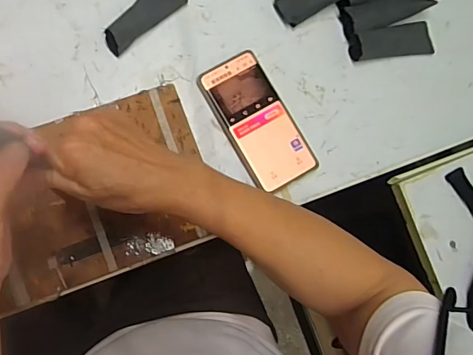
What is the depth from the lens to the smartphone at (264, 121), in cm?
47.2
